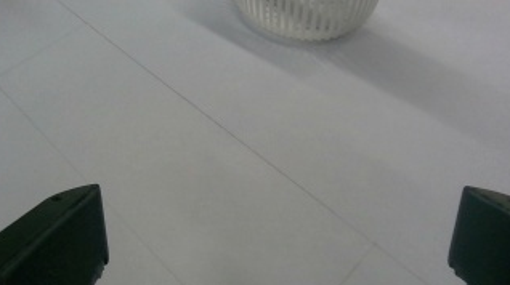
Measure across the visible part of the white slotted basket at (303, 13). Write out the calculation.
Physical span ~ 10.0 cm
Edges: (244, 13), (371, 13)
Apparent span = 371 - 244 = 127 px
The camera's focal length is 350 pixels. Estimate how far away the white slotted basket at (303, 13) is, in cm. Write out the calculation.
Distance = focal length * physical span / apparent span = 350 * 10.0 / 127 = 27.6 cm
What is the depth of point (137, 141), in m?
0.246
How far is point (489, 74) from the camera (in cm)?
25.7
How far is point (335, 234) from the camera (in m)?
0.205
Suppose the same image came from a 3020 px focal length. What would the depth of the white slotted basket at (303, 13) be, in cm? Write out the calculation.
Distance = focal length * physical span / apparent span = 3020 * 10.0 / 127 = 237.8 cm
